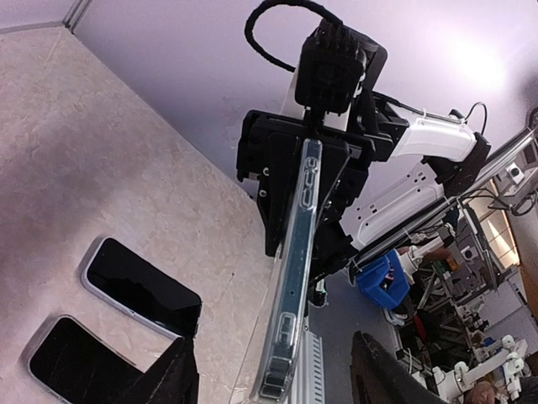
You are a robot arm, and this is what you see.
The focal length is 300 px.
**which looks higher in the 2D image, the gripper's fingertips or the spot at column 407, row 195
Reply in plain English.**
In the 2D image, the spot at column 407, row 195 appears higher than the gripper's fingertips.

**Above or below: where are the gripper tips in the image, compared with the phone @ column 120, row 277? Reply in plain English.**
The gripper tips appear below the phone @ column 120, row 277 in the image.

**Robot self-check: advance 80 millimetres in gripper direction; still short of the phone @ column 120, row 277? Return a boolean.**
true

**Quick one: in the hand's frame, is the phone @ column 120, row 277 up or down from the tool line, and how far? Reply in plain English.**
You'd move 116 millimetres down.

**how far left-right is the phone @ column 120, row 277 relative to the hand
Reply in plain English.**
It comes to 166 millimetres to the left.

